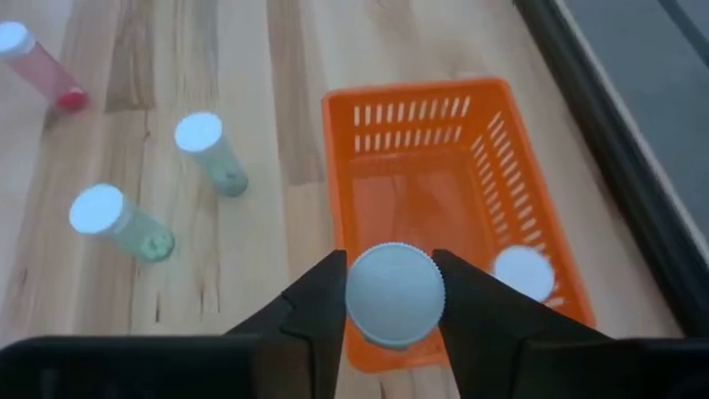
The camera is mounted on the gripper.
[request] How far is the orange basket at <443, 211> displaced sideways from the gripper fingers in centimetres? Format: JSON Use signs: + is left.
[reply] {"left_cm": -4.8}
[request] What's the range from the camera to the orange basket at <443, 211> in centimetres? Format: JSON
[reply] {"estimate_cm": 24.1}
